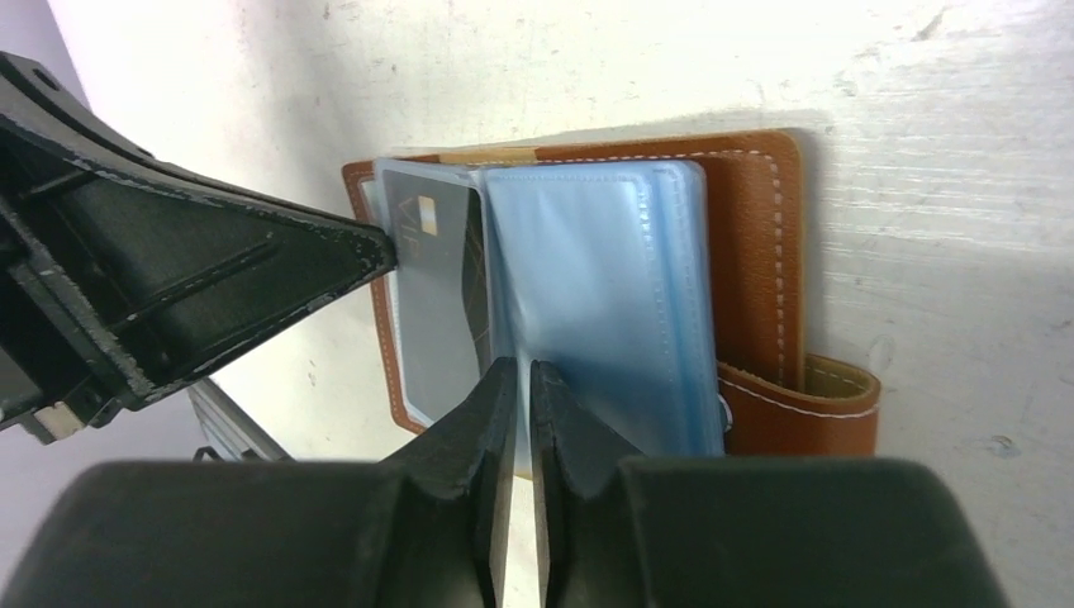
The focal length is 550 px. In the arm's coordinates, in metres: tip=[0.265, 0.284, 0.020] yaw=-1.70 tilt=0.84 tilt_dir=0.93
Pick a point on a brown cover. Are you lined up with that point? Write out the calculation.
Brown cover: at (799, 395)
Spot straight below the gripper: (551, 352)
Offset right in the image ≈ 0.068 m
Offset up in the image ≈ 0.028 m, after correcting for the viewing angle (in raw pixels, the point is below the landing spot)
Image right, in the arm's axes = (cos(yaw), sin(yaw)) = (cos(-1.70), sin(-1.70)) = (-0.129, -0.992)
Image up, in the arm's axes = (-sin(yaw), cos(yaw)) = (0.992, -0.129)
Move = offset right × image right + offset up × image up = 0.068 × (-0.129, -0.992) + 0.028 × (0.992, -0.129) = (0.019, -0.071) m
Target = tip + move = (0.265, 0.284) + (0.019, -0.071) = (0.284, 0.213) m
Distance to move = √(0.019² + (-0.071)²) = 0.073 m
Lined up (within 0.02 m)? 0.073 ≥ 0.02, so no
